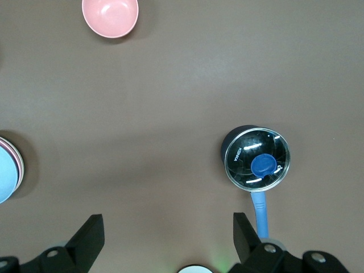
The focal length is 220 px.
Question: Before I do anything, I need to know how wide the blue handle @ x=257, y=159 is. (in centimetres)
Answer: About 6.2 cm, judging by the image.

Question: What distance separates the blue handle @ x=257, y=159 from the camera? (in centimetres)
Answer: Approximately 53.7 cm.

